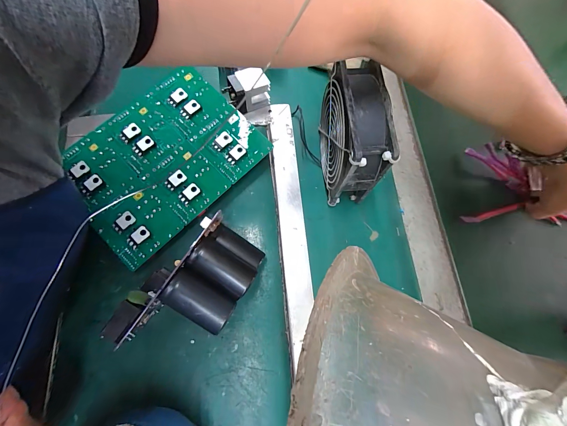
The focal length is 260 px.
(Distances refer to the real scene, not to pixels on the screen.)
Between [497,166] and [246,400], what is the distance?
0.407 meters

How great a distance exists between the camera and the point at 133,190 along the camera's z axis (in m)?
0.308

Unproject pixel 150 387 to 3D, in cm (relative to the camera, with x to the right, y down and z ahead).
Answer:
(-13.5, 17.5, 26.5)

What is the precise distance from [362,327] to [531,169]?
0.342 meters

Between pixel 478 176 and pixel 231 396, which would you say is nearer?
pixel 231 396

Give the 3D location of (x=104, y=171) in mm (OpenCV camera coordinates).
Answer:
(-210, -49, 308)

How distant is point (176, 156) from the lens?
321 mm

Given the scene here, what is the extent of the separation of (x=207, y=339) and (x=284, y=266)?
113mm

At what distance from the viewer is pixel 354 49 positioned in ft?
0.615

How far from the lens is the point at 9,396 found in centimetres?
20.2

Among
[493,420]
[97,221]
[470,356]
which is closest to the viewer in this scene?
[493,420]

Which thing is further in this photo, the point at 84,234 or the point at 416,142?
the point at 416,142

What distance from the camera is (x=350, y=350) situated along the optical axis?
13.2 centimetres

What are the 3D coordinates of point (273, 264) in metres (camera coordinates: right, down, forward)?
(-0.012, 0.060, 0.308)

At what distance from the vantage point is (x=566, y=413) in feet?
0.302

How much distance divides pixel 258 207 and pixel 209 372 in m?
0.186

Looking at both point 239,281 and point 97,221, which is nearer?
point 239,281

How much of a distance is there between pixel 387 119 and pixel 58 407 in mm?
413

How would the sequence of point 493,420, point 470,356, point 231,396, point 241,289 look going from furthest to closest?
point 231,396, point 241,289, point 470,356, point 493,420

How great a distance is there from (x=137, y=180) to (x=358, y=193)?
0.865 feet

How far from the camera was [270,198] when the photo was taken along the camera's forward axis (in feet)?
1.081

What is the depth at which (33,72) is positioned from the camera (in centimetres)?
11.8

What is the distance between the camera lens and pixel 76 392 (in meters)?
0.265
